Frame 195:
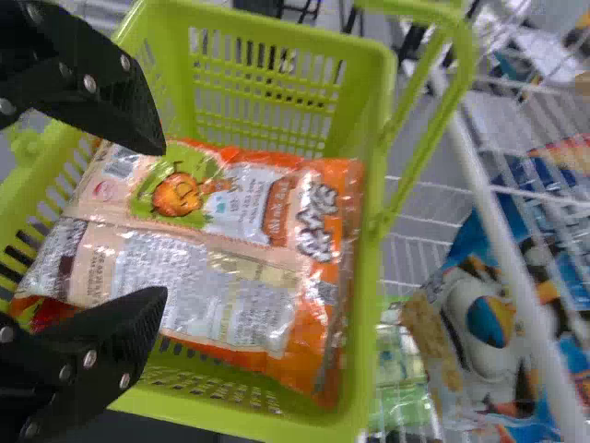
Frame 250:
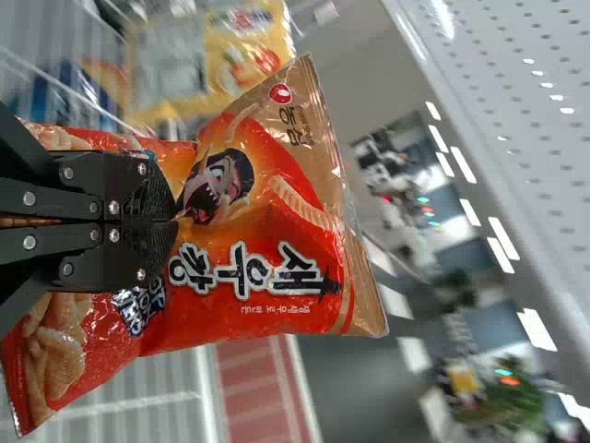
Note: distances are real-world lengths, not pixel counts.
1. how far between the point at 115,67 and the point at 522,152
52.0 cm
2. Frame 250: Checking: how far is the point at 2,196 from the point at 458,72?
39.0 cm
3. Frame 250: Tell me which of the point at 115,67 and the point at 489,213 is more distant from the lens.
the point at 115,67
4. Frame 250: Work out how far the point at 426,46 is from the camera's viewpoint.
39.1 cm
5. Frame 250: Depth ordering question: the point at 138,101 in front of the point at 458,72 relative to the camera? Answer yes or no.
no
